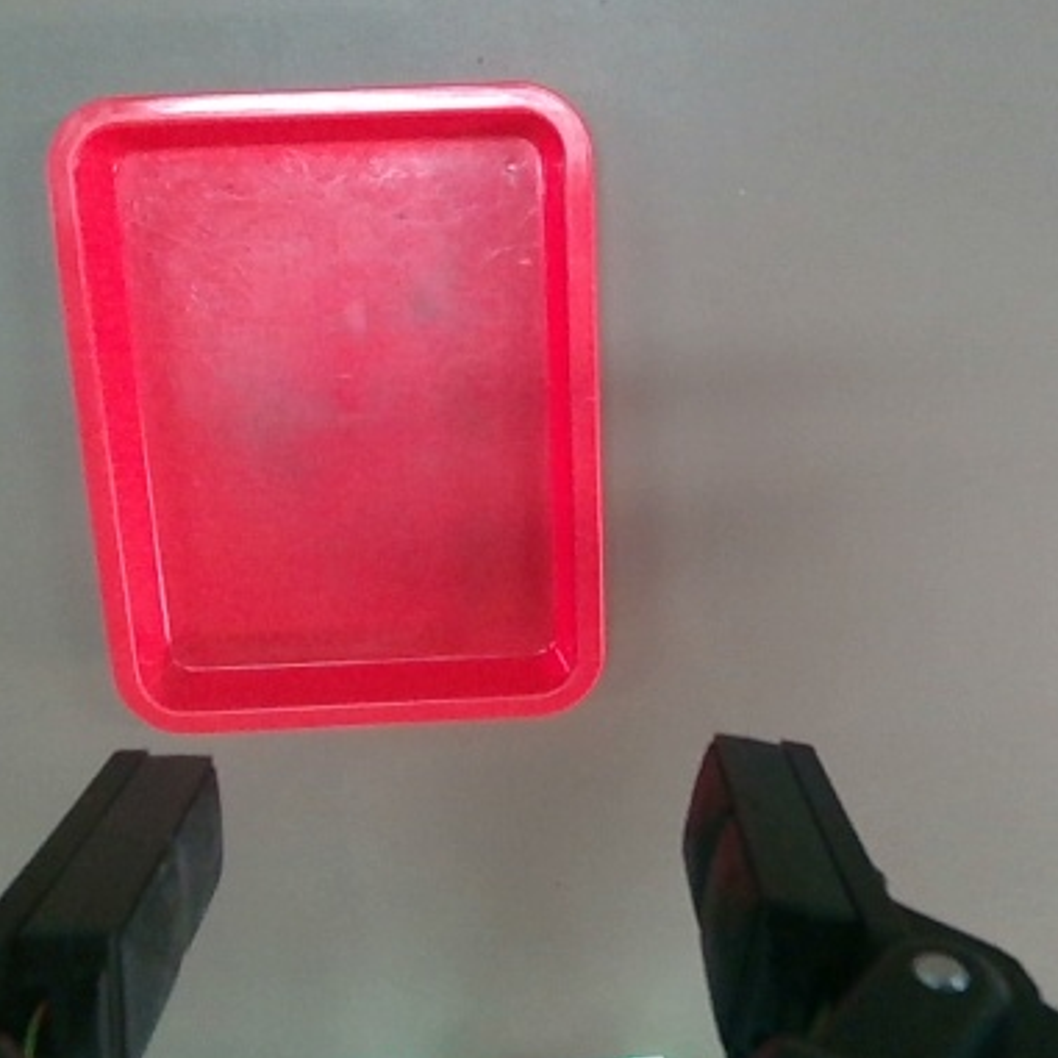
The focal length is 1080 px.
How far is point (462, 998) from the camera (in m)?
0.66
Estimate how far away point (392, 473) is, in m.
0.58
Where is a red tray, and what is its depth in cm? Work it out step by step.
Position in the image: (331, 298)
Opposite edges: (318, 94), (341, 721)
Apparent size = √((341 − 318)² + (721 − 94)²) = 627 px
Real size ≈ 32.9 cm
Distance = focal length × real size / apparent size = 1080 × 32.9 / 627 = 56.7 cm
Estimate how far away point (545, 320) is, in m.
0.57
